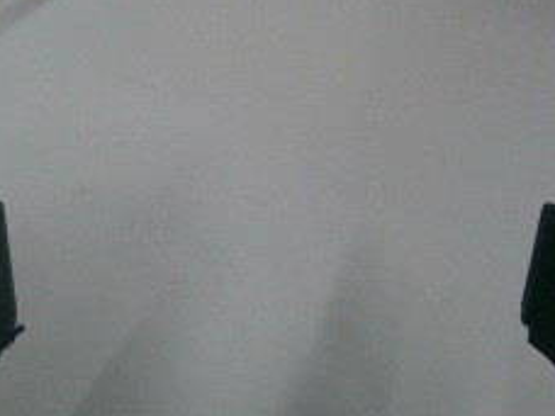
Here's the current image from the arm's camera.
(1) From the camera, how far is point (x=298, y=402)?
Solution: 13.0 cm
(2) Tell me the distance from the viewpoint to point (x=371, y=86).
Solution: 21.0 cm
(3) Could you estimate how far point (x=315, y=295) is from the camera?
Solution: 14.8 cm
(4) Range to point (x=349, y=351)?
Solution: 14.1 cm
